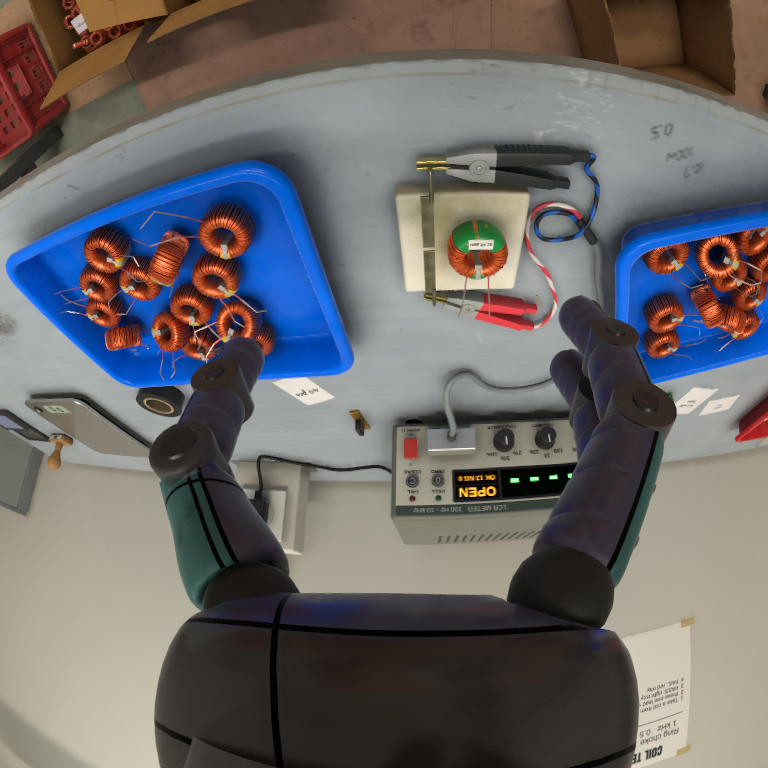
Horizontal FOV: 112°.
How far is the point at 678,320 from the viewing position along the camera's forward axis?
0.26 meters

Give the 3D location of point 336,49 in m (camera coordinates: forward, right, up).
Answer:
(0.608, -0.098, 0.693)

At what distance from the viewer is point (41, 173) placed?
0.560ft

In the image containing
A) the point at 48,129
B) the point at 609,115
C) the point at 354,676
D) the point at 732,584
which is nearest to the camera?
the point at 354,676

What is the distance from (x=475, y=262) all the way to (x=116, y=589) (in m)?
0.95

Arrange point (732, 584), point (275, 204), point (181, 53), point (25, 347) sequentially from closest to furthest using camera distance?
point (275, 204) → point (25, 347) → point (732, 584) → point (181, 53)

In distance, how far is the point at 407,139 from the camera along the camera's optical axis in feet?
0.60

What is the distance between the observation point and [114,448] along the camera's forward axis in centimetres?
59.8

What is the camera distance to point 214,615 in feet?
0.12

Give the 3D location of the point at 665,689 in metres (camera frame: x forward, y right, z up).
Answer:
(0.443, 0.527, -0.572)

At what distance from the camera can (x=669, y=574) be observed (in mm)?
560

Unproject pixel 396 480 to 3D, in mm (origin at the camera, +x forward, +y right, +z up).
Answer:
(427, 14, -107)

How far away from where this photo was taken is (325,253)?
25.7 cm

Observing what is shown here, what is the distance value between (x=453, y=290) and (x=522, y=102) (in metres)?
0.15

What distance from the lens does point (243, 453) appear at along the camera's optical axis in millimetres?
616

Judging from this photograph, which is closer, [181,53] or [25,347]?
[25,347]

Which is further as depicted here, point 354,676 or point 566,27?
point 566,27

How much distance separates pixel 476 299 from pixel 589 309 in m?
0.21

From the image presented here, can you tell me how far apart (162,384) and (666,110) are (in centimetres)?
45.6

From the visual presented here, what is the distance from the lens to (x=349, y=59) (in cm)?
15.5

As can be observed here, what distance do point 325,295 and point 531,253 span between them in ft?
0.46

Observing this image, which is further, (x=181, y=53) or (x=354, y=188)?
(x=181, y=53)

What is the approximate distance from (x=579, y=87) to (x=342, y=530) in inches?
28.34
